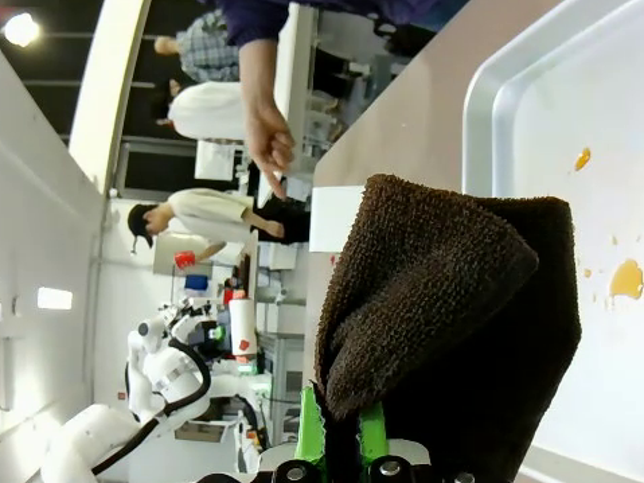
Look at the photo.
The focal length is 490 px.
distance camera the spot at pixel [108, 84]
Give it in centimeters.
About 598.1 centimeters.
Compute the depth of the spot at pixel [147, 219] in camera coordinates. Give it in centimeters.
The depth is 259.8 centimeters.
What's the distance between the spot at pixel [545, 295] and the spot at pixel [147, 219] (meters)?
Looks like 2.671 meters.
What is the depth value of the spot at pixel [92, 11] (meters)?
Looks like 5.770 meters.
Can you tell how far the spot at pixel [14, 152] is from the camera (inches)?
That's 119.0 inches.
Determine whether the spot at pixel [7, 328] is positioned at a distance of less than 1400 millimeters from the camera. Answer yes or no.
no
